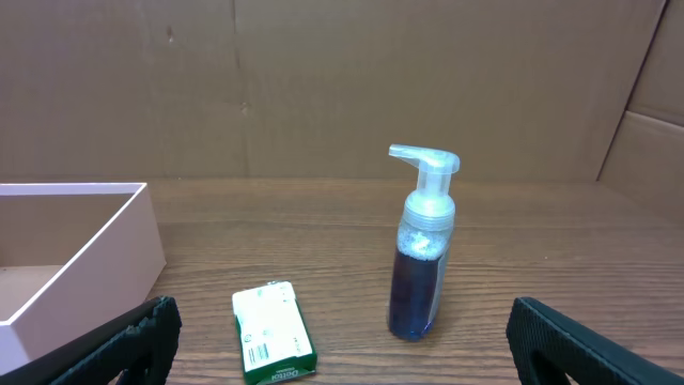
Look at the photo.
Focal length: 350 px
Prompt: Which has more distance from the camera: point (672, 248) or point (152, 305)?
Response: Point (672, 248) is further away.

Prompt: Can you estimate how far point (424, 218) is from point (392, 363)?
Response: Roughly 12.7 centimetres in a straight line.

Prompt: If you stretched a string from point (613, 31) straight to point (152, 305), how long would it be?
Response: ~72.7 centimetres

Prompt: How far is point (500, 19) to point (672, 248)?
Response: They're about 40.3 centimetres apart.

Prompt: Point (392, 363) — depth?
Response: Close to 29.4 centimetres.

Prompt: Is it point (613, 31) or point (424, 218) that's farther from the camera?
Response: Point (613, 31) is farther.

